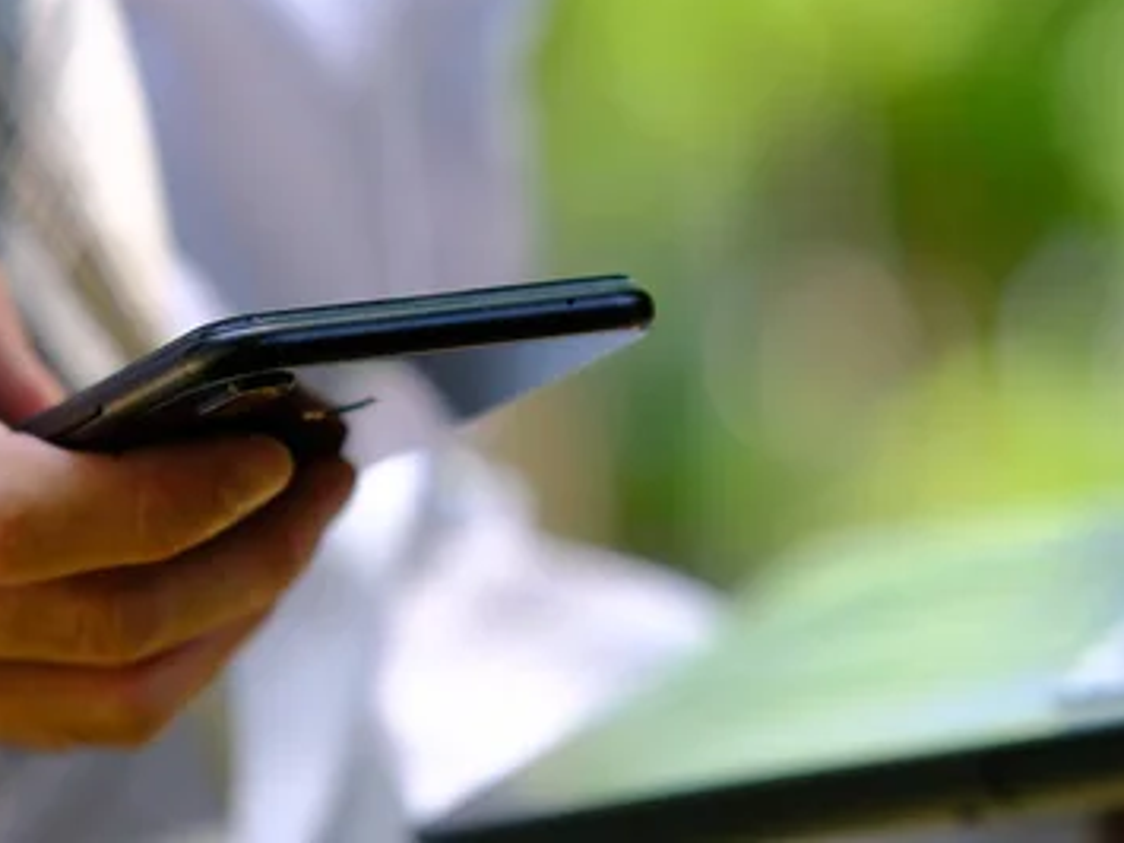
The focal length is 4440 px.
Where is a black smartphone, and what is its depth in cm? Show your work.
Location: (353, 366)
Opposite edges: (30, 423), (650, 308)
Span in the image = sqrt((650 - 30)^2 + (423 - 308)^2) = 631 px
Actual span ≈ 10.5 cm
Distance = focal length * actual span / span in the image = 4440 * 10.5 / 631 = 73.9 cm
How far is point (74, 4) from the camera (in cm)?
100.8
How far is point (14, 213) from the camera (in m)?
0.98
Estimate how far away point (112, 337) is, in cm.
99.6
